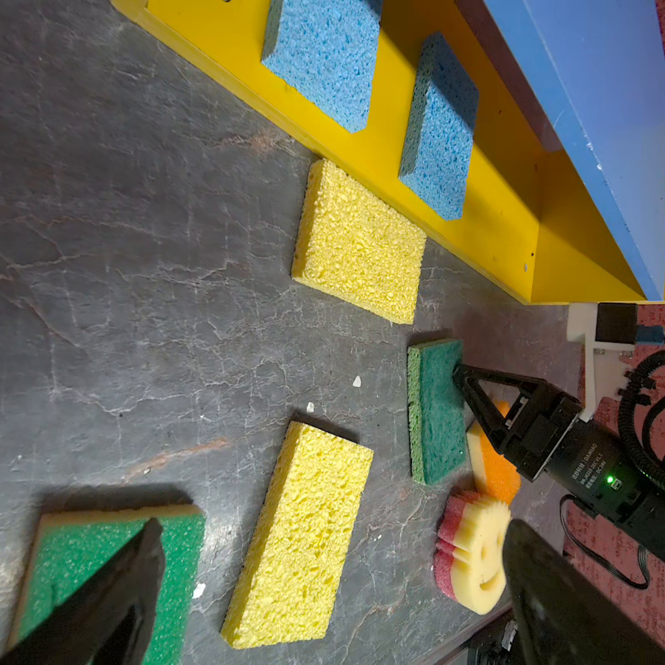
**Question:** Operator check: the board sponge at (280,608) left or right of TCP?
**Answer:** Hmm, left.

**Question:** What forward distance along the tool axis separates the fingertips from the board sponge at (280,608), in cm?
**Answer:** 7.2 cm forward.

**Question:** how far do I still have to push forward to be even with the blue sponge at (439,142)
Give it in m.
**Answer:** 0.279 m or so.

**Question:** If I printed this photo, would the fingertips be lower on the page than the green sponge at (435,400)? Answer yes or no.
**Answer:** Yes.

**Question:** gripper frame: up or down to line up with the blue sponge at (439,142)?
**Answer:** In the end effector's frame, pointing straight at the blue sponge at (439,142) requires the gripper to move up.

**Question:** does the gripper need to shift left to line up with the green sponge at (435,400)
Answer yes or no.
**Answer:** no

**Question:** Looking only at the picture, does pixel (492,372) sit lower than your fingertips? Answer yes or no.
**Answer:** No.

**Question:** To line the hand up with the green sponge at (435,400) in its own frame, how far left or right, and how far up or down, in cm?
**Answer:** To center the green sponge at (435,400) on the tool axis, the gripper moves 9.5 cm right and 11.5 cm down.

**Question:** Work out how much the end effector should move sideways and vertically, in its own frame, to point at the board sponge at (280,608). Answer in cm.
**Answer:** Move the gripper 3.1 cm left and 15.6 cm down.

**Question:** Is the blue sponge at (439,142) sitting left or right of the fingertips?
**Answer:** Right, as far as I can tell.

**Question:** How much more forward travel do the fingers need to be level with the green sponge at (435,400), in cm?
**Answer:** It's 21.1 cm.

